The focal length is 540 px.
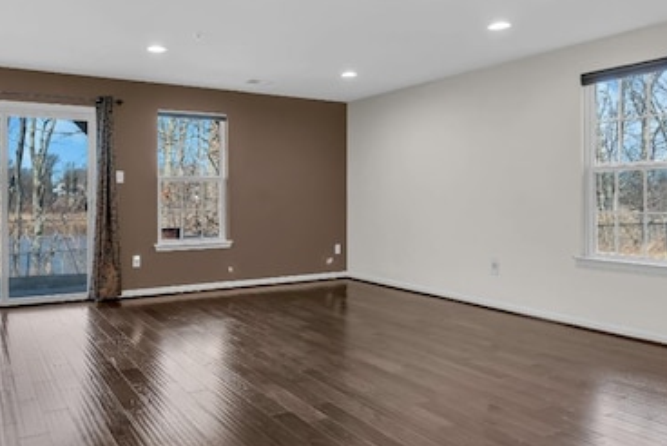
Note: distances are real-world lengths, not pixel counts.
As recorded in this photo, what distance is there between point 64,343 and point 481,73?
4.93m

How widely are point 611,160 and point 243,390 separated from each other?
3832 millimetres

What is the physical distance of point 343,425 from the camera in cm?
288

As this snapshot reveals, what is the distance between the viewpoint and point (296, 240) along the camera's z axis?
7.45m

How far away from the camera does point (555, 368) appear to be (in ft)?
13.3

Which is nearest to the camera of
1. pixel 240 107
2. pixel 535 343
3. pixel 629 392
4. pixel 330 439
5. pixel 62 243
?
pixel 330 439

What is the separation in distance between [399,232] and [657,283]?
2.88m

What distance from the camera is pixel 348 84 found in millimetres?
6668

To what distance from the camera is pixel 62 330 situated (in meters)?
4.45

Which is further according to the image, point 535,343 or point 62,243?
point 62,243

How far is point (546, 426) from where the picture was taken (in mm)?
3025

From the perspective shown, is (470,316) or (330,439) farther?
(470,316)

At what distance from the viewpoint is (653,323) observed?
4.90 m

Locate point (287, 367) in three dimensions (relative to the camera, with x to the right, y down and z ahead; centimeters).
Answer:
(-34, 99, 377)

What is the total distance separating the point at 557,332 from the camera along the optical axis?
5.11m

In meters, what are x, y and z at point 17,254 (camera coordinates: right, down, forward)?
(-3.38, 0.35, 5.34)

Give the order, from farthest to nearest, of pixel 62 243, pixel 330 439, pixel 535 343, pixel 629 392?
pixel 62 243
pixel 535 343
pixel 629 392
pixel 330 439

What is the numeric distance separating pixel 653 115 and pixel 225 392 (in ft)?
13.5

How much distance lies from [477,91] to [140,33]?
3.65m

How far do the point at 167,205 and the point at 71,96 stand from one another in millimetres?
1689

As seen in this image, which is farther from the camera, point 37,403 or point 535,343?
point 535,343

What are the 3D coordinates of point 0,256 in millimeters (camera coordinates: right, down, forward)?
(-3498, 362, 5231)

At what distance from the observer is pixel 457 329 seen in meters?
5.11
